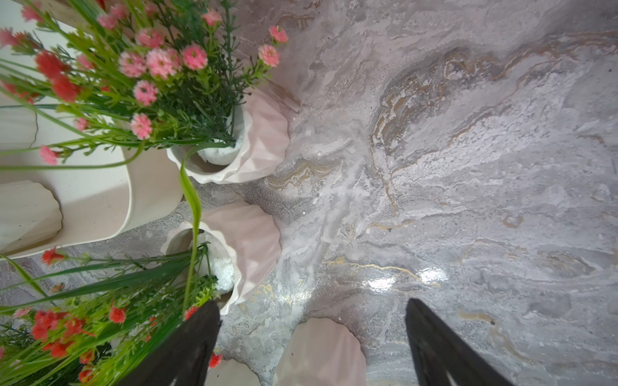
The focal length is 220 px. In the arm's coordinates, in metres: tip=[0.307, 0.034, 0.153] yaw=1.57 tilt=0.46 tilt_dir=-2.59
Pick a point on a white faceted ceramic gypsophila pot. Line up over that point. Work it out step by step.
White faceted ceramic gypsophila pot: pixel (260, 121)
Going straight down, the gripper lands at: (344, 229)
Error right in the picture ≈ -0.061 m
Error up in the picture ≈ 0.095 m
Picture right, in the arm's axes = (cos(yaw), sin(yaw)) = (cos(1.57), sin(1.57)) = (0.001, 1.000)
Picture up, in the arm's axes = (-sin(yaw), cos(yaw)) = (-1.000, 0.001)
Move = error right · picture right + error up · picture up = -0.061 · (0.001, 1.000) + 0.095 · (-1.000, 0.001) = (-0.095, -0.061) m
New position = tip + move = (0.307, 0.034) + (-0.095, -0.061) = (0.212, -0.027) m
Length of the move = √((-0.095)² + (-0.061)²) = 0.113 m
Lined up already (within 0.02 m)? 0.113 ≥ 0.02, so no
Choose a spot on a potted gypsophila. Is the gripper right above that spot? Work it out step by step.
Potted gypsophila: pixel (157, 71)
Going straight down, the gripper lands at: (344, 229)
Error right in the picture ≈ -0.059 m
Error up in the picture ≈ 0.094 m
Picture right, in the arm's axes = (cos(yaw), sin(yaw)) = (cos(1.57), sin(1.57)) = (0.001, 1.000)
Picture up, in the arm's axes = (-sin(yaw), cos(yaw)) = (-1.000, 0.001)
Move = error right · picture right + error up · picture up = -0.059 · (0.001, 1.000) + 0.094 · (-1.000, 0.001) = (-0.094, -0.059) m
New position = tip + move = (0.307, 0.034) + (-0.094, -0.059) = (0.213, -0.025) m
Length of the move = √((-0.094)² + (-0.059)²) = 0.111 m
Lined up (within 0.02 m)? 0.111 ≥ 0.02, so no
